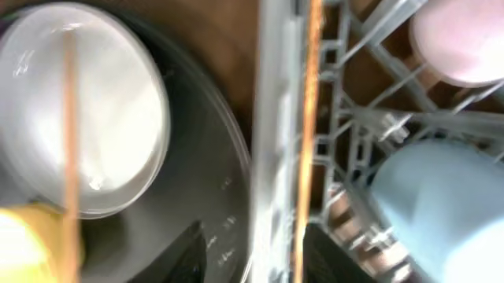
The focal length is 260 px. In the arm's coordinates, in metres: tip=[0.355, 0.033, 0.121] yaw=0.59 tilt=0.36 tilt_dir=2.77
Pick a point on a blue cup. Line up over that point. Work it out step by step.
Blue cup: pixel (441, 205)
Where the gripper would land: (261, 206)
Error right in the image ≈ 0.081 m
Error up in the image ≈ 0.004 m
Image right, in the arm's axes = (cos(yaw), sin(yaw)) = (cos(0.59), sin(0.59)) = (0.831, 0.556)
Image up, in the arm's axes = (-sin(yaw), cos(yaw)) = (-0.556, 0.831)
Move = error right × image right + error up × image up = 0.081 × (0.831, 0.556) + 0.004 × (-0.556, 0.831) = (0.065, 0.048) m
New position = tip + move = (0.355, 0.033) + (0.065, 0.048) = (0.420, 0.081) m
Distance to move = √(0.065² + 0.048²) = 0.081 m
Lined up before moving (within 0.02 m)? 0.081 ≥ 0.02, so no
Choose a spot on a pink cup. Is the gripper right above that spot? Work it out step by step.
Pink cup: pixel (465, 39)
Where the gripper would land: (261, 206)
Error right in the image ≈ 0.096 m
Error up in the image ≈ 0.082 m
Image right, in the arm's axes = (cos(yaw), sin(yaw)) = (cos(0.59), sin(0.59)) = (0.831, 0.556)
Image up, in the arm's axes = (-sin(yaw), cos(yaw)) = (-0.556, 0.831)
Move = error right × image right + error up × image up = 0.096 × (0.831, 0.556) + 0.082 × (-0.556, 0.831) = (0.034, 0.122) m
New position = tip + move = (0.355, 0.033) + (0.034, 0.122) = (0.389, 0.155) m
Distance to move = √(0.034² + 0.122²) = 0.127 m
Lined up (within 0.02 m)? 0.127 ≥ 0.02, so no
